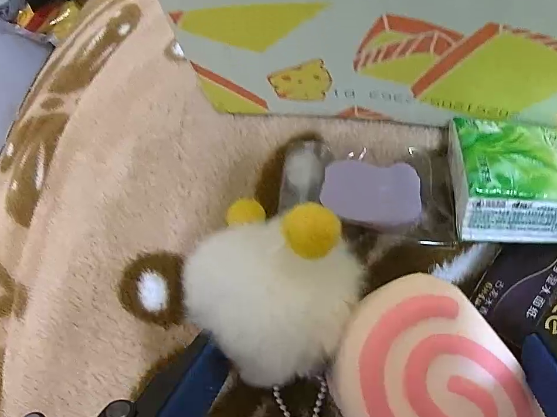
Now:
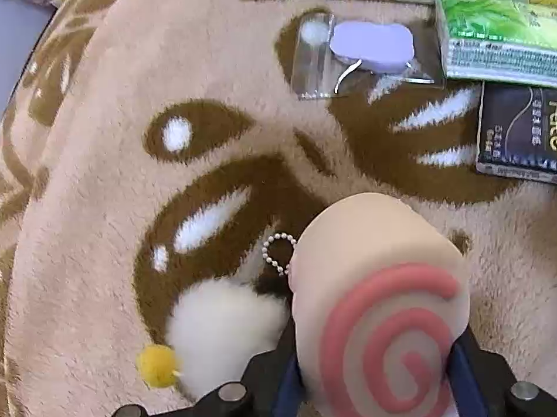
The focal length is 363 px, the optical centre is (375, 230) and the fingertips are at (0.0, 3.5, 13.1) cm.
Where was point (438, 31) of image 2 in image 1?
[450, 167]
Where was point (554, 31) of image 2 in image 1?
out of view
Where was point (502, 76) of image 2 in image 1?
[528, 237]
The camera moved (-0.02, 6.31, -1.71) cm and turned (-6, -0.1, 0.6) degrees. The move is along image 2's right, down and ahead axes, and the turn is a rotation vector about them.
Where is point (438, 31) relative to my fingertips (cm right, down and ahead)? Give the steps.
Same point in image 1: (450, 167)
Lens distortion: too large to triangulate
Depth ≈ 16.8 cm
Right of the camera ≈ 3.3 cm
Down from the camera ≈ -10.4 cm
Offset = (right, down, depth) - fingertips = (3.3, -10.4, 16.8) - (0.0, 3.5, 13.1) = (3.3, -13.9, 3.7) cm
If I closed now, would that point be between the fingertips? no
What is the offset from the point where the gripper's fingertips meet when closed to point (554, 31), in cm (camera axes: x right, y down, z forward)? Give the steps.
Same point in image 1: out of view, so can't triangulate
Depth ≈ 13.5 cm
Right of the camera ≈ 8.3 cm
Down from the camera ≈ -9.3 cm
Offset = (right, down, depth) - fingertips = (8.3, -9.3, 13.5) - (0.0, 3.5, 13.1) = (8.3, -12.8, 0.4) cm
If I closed now, would that point be between the fingertips? no
